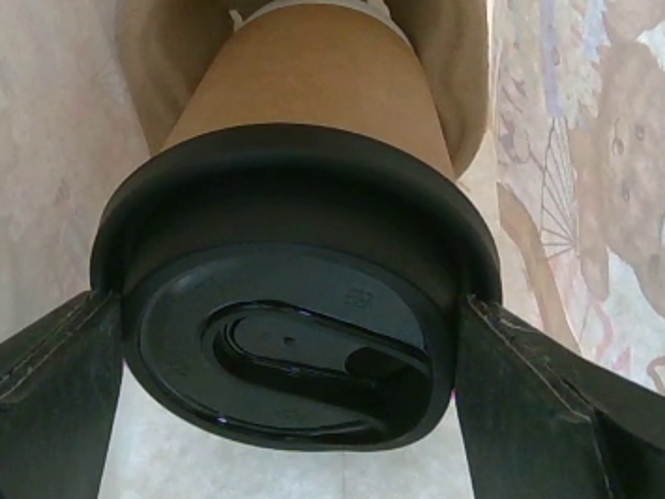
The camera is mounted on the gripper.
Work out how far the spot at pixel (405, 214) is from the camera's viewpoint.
~0.131 m
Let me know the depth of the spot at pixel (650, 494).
~0.067 m
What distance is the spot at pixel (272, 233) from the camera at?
~0.120 m
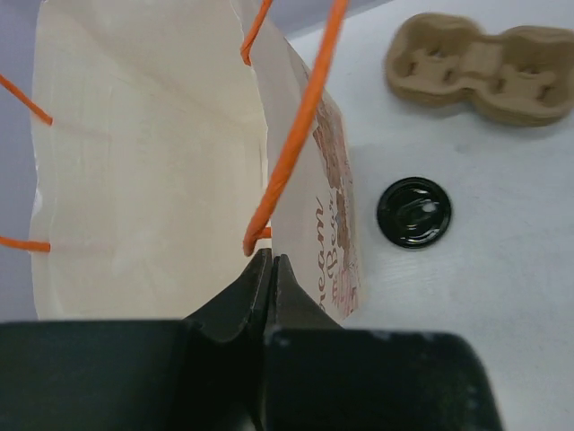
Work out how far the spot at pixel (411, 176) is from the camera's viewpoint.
~0.470 m
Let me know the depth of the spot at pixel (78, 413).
~0.029 m
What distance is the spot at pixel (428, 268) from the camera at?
~0.440 m
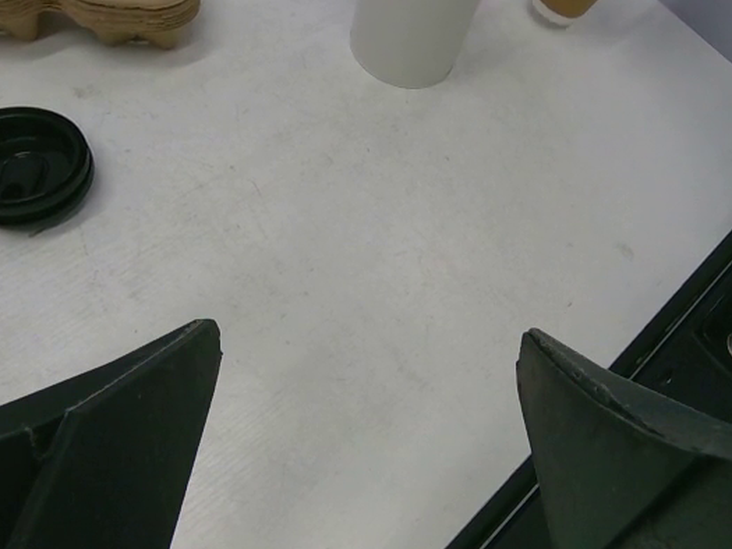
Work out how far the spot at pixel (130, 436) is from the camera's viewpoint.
~0.101 m
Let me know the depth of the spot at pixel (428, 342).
~0.411 m
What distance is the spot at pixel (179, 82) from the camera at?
~0.466 m
